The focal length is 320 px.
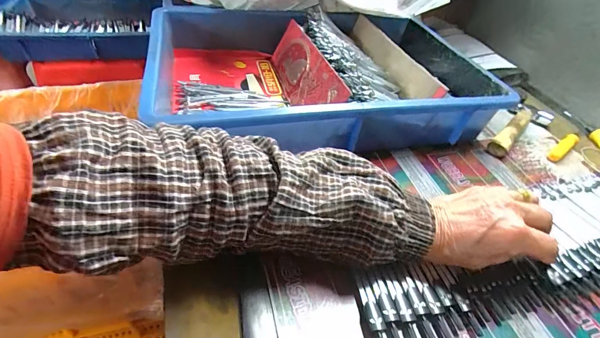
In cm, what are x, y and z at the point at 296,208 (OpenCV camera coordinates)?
(-0.3, 2.9, 23.0)

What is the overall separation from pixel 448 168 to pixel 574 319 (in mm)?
188

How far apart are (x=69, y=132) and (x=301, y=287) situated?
0.199m

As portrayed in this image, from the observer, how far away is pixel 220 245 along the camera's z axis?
223mm

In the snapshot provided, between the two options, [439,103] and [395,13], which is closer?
[439,103]

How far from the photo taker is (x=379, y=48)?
1.569ft

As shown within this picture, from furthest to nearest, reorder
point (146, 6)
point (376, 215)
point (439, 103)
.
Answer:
point (146, 6), point (439, 103), point (376, 215)

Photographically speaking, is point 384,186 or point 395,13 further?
point 395,13

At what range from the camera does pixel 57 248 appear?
0.549 feet

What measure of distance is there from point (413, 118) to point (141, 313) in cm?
58.9

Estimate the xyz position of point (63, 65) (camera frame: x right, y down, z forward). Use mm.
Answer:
(-584, -254, 785)

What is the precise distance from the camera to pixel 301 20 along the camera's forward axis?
50.5 centimetres

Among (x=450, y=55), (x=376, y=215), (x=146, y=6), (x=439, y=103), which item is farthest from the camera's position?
(x=146, y=6)

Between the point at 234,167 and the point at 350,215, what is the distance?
94mm

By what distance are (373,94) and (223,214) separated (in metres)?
0.229

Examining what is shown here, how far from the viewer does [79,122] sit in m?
0.187

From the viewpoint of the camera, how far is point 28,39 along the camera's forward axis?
2.476 ft

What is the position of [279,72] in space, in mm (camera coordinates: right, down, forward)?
(-32, -153, 506)

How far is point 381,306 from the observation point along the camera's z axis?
25.6 cm

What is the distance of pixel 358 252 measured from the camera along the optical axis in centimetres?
25.7

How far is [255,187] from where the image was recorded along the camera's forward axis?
0.756 feet

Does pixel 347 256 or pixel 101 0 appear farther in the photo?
pixel 101 0

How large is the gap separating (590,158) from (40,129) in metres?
0.601
